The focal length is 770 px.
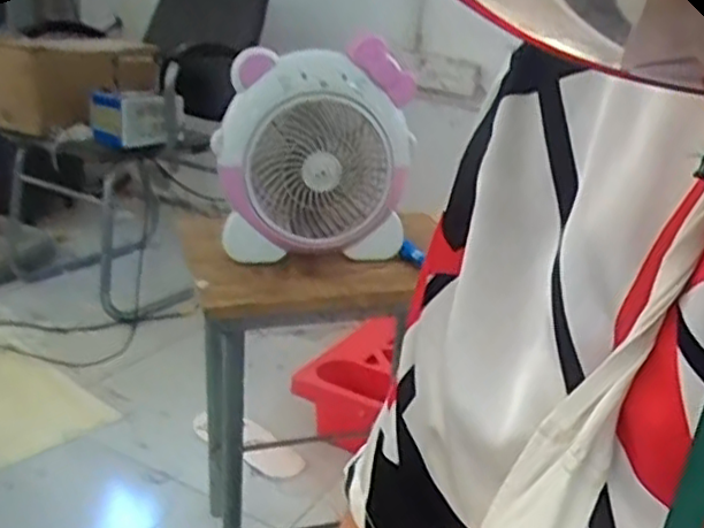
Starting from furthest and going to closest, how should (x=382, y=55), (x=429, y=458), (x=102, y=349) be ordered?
(x=102, y=349) → (x=382, y=55) → (x=429, y=458)

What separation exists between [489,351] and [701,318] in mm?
78

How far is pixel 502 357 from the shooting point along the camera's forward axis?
0.869ft

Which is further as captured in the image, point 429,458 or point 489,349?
point 429,458

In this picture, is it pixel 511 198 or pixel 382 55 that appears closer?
pixel 511 198

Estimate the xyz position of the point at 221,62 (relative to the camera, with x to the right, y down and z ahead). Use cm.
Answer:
(-36.6, -56.4, 214.7)

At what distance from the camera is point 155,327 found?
6.339ft

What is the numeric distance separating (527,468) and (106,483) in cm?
123.9

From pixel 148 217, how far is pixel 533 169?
94.47 inches

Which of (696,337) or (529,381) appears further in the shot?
(529,381)

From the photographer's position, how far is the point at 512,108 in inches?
10.71

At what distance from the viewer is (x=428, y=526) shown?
0.343 metres

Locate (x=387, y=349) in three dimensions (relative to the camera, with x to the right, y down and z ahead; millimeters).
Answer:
(74, 180, 1624)

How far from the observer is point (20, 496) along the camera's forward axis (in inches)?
50.62

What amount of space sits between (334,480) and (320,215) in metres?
0.593

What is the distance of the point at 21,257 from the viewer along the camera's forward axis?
7.929 ft

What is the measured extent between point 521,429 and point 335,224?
0.780 meters

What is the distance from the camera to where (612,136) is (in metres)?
0.242

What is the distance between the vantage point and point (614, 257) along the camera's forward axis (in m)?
0.228

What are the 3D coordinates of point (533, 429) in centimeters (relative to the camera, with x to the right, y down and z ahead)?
(5.9, 5.4, 24.9)

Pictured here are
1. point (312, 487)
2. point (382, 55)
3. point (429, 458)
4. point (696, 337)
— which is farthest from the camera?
point (312, 487)

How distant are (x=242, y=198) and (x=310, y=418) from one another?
68.4 cm

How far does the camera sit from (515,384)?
0.855ft
